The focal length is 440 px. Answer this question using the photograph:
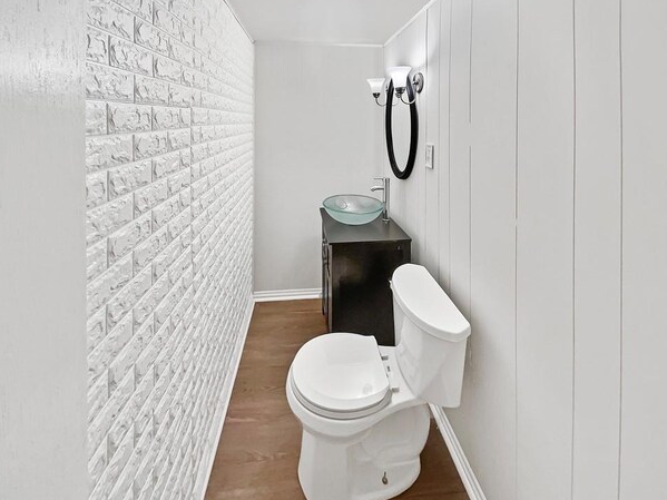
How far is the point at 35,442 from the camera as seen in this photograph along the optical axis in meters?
0.58

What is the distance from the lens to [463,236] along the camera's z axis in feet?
5.96

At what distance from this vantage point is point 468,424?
1.84 m

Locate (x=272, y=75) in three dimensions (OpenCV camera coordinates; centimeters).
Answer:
(-50, -142, 360)

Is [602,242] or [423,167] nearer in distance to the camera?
[602,242]

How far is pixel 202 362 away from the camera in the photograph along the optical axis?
1824 mm

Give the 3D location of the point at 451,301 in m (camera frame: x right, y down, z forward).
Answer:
(0.51, 0.22, 1.93)

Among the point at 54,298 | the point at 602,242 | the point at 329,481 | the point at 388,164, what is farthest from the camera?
the point at 388,164

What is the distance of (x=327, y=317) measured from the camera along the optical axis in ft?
9.89

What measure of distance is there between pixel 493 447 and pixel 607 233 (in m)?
0.99

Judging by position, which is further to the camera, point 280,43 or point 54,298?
point 280,43

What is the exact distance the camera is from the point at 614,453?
95 cm

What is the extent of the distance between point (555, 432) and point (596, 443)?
0.58 feet

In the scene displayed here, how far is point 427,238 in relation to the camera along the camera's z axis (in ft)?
7.86

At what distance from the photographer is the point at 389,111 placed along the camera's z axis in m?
3.20

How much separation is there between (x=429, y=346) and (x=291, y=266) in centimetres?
241

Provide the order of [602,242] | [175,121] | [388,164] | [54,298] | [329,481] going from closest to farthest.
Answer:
[54,298]
[602,242]
[175,121]
[329,481]
[388,164]

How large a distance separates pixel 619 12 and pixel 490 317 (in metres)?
1.00

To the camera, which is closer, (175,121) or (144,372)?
(144,372)

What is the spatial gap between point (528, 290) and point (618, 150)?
507 mm

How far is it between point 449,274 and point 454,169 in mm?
472

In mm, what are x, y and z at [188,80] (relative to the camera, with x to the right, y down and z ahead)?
(-509, -594, 1557)

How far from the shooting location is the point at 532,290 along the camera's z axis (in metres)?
1.27
